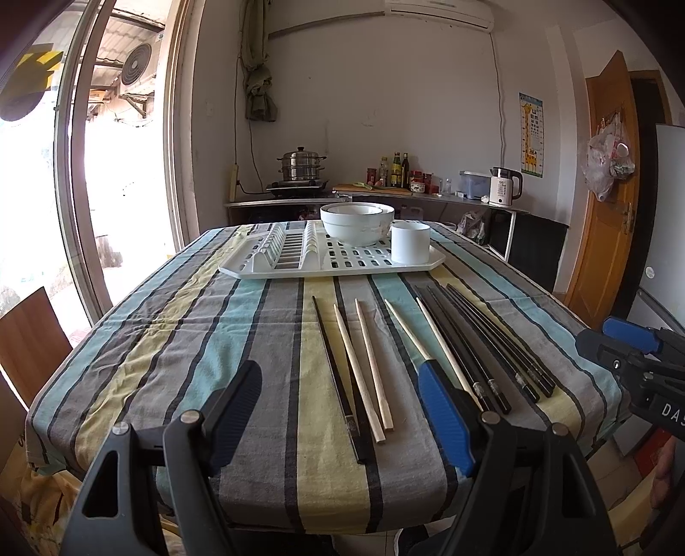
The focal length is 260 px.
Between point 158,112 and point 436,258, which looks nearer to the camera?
point 436,258

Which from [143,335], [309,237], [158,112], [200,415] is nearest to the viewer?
[200,415]

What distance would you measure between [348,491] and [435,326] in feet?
0.668

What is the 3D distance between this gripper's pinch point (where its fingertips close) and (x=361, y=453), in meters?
0.074

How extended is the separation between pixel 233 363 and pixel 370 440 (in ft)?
0.474

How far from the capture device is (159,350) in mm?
238

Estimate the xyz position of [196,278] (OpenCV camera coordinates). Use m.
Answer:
(-0.245, -0.027, 0.410)

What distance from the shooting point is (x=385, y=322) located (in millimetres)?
295

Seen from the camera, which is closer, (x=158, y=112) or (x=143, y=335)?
(x=143, y=335)

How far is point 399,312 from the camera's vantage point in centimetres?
31.4

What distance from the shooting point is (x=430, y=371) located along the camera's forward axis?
9.8 cm

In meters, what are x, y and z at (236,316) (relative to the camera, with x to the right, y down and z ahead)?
(-0.123, 0.027, 0.302)

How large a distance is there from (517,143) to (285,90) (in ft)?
5.772

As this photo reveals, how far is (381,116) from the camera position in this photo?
1499 millimetres

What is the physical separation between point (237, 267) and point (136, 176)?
186.4 cm

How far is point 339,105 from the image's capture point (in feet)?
4.895

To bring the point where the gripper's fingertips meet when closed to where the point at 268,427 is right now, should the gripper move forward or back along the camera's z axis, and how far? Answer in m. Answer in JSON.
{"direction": "forward", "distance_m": 0.039}

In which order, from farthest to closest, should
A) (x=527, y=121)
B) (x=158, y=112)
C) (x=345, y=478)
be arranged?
(x=527, y=121)
(x=158, y=112)
(x=345, y=478)

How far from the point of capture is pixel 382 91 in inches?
55.62

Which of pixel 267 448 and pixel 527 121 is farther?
pixel 527 121

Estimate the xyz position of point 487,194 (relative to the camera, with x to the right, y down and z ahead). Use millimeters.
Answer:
(969, -648, 1423)

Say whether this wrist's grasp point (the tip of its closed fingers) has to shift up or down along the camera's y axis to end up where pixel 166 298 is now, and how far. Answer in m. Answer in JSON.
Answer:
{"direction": "up", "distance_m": 0.028}

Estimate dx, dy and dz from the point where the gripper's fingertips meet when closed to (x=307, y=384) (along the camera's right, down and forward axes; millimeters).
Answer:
(-26, 41, 80)

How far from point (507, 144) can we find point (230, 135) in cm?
192.3

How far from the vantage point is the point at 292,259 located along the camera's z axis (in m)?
0.464

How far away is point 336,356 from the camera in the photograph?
0.244 metres

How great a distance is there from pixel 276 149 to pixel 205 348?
1.820m
